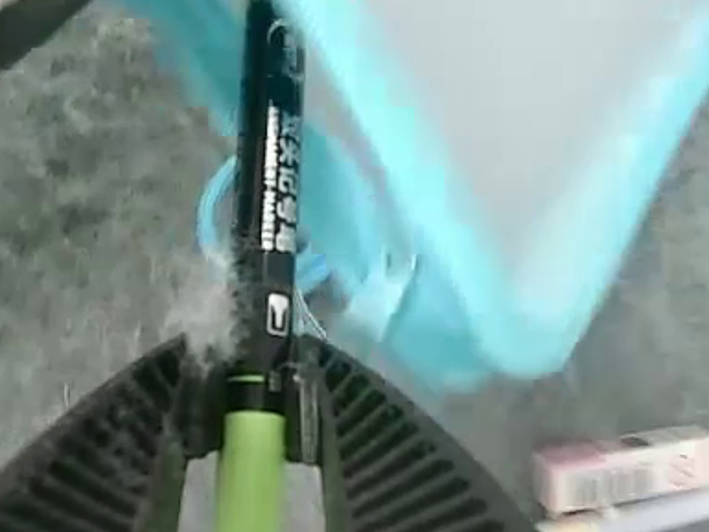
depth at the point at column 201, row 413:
4.6 inches
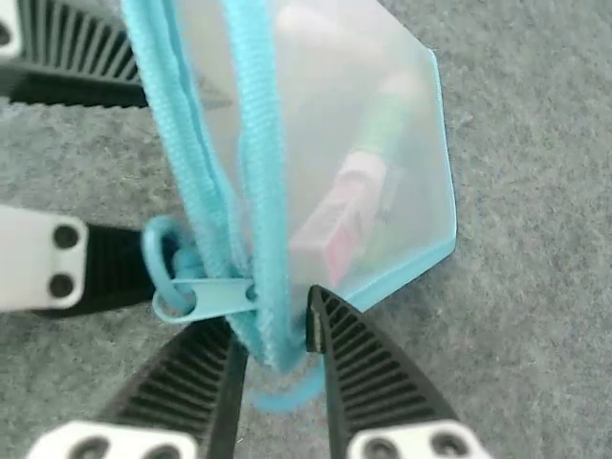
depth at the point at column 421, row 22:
11.4 inches
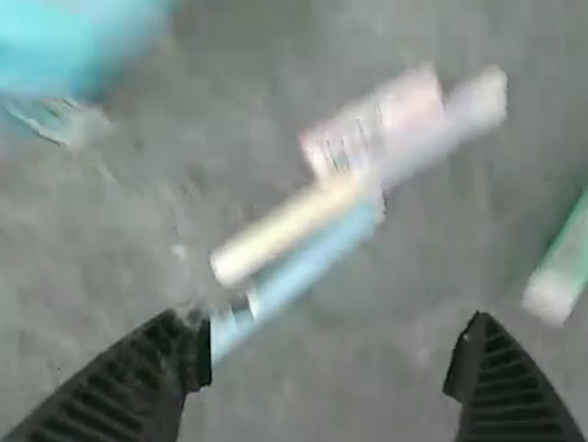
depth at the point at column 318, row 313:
10.4 inches
